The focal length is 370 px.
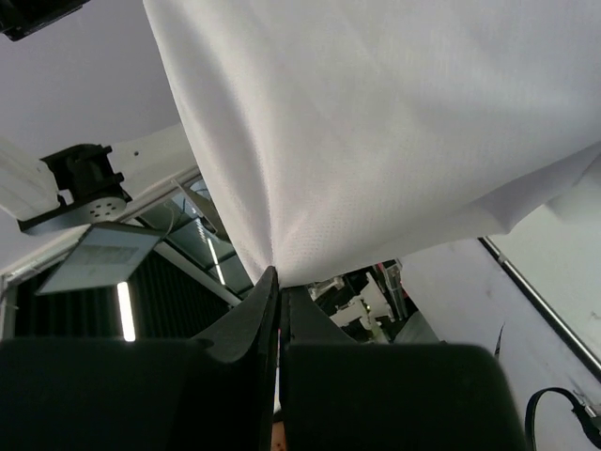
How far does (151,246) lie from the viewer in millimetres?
1144

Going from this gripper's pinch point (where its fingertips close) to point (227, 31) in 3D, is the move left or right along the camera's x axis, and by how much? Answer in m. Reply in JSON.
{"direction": "left", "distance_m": 0.033}

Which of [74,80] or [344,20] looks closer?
[344,20]

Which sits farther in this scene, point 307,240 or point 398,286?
point 398,286

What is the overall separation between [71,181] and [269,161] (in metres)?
0.44

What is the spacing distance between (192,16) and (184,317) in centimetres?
387.3

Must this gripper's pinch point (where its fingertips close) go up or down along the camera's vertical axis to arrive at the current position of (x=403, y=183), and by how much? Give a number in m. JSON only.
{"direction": "up", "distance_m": 0.035}

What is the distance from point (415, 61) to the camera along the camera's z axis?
0.551 ft

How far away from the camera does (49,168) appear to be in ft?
1.54

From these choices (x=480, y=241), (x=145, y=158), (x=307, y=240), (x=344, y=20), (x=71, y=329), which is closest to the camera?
(x=307, y=240)

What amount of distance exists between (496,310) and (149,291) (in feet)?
11.86

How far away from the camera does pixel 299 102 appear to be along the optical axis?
0.18 meters

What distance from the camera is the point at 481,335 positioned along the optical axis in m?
0.51

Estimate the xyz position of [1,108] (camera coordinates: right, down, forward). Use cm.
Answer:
(-58.1, -23.8, 70.6)

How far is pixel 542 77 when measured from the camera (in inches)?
5.88

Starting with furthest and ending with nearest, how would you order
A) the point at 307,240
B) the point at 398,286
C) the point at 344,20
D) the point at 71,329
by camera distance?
the point at 71,329 → the point at 398,286 → the point at 344,20 → the point at 307,240

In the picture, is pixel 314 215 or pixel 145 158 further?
pixel 145 158

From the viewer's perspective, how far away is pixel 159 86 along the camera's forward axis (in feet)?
2.57

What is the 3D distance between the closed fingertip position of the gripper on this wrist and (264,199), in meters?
0.03

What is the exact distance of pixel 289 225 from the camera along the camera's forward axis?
0.455ft

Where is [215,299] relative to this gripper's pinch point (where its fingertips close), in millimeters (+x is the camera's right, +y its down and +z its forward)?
(-1039, 817, 4359)

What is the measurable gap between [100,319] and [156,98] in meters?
2.57

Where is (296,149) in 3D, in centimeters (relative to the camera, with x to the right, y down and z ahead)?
(-0.2, -3.6, 16.3)

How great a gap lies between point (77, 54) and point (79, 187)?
370 millimetres

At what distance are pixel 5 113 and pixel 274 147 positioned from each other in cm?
81.2

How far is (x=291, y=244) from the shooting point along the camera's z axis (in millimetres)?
132

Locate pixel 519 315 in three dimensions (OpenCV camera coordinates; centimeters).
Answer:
(20.4, 7.8, 34.0)
